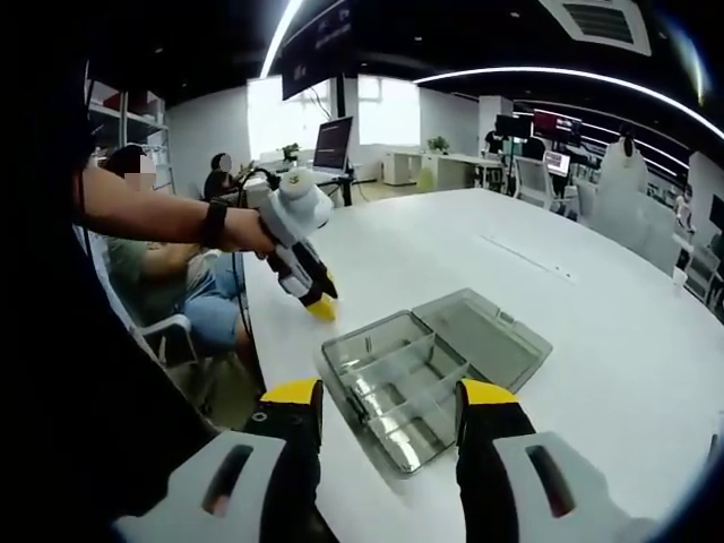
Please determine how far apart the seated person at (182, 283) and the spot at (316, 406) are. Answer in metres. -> 0.946 m.
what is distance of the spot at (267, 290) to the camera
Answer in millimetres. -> 421 mm.
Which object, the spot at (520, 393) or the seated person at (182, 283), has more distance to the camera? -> The seated person at (182, 283).
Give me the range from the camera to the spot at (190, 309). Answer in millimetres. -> 646 mm.
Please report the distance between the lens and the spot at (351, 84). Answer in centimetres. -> 391.1 cm.
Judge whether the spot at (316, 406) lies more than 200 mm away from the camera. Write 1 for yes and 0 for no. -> 0
